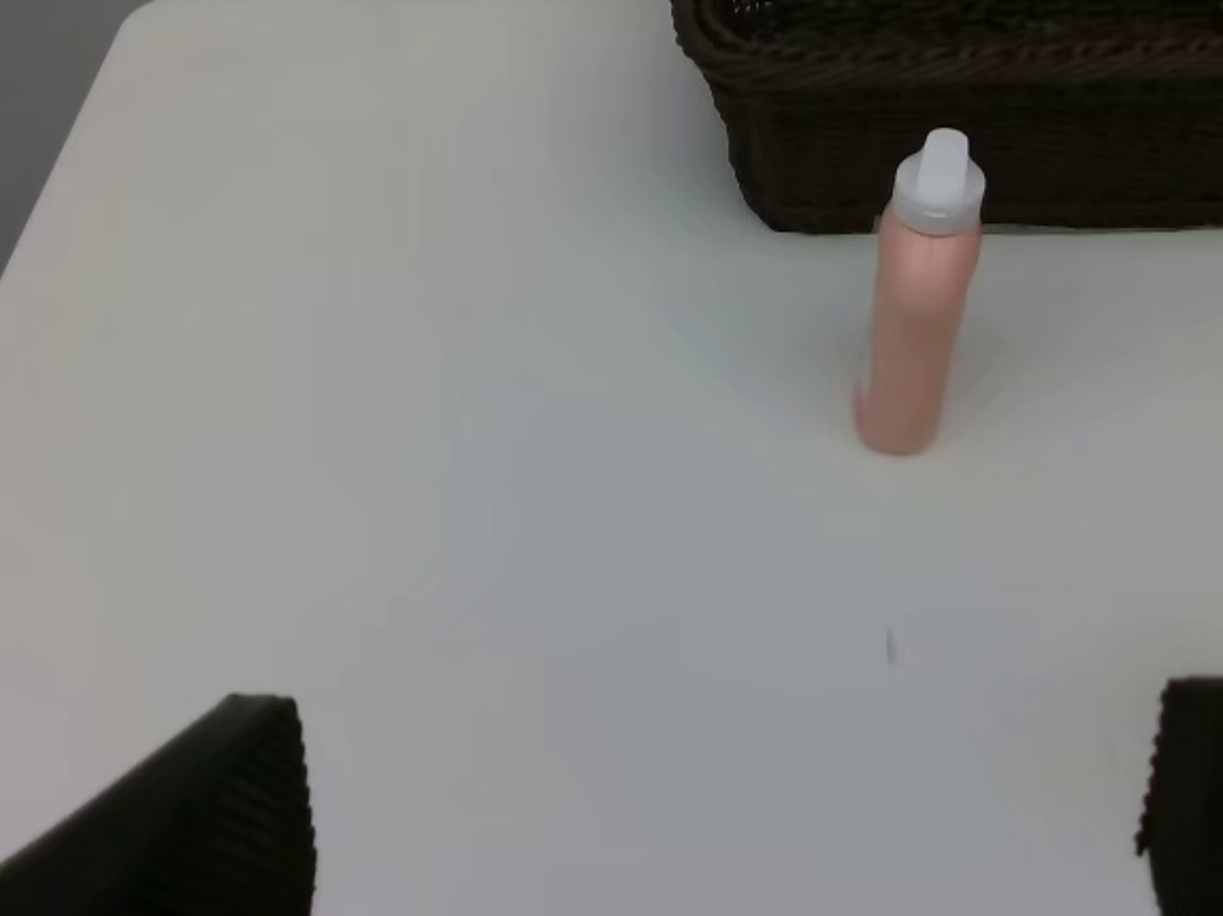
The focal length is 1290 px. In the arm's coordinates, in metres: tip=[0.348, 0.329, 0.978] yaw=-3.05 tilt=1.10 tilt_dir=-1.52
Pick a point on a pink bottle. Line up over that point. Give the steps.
Pink bottle: pixel (921, 299)
Going straight down, the gripper lands: below the picture
Error right in the picture ≈ 0.083 m
Error up in the picture ≈ 0.231 m
Picture right, in the arm's axes = (cos(yaw), sin(yaw)) = (cos(-3.05), sin(-3.05)) = (-0.996, -0.091)
Picture up, in the arm's axes = (-sin(yaw), cos(yaw)) = (0.091, -0.996)
Move = error right · picture right + error up · picture up = 0.083 · (-0.996, -0.091) + 0.231 · (0.091, -0.996) = (-0.062, -0.238) m
Target = tip + move = (0.348, 0.329) + (-0.062, -0.238) = (0.286, 0.091) m
Distance to move = √((-0.062)² + (-0.238)²) = 0.246 m
Lined up to begin with (within 0.02 m)? 0.246 ≥ 0.02, so no
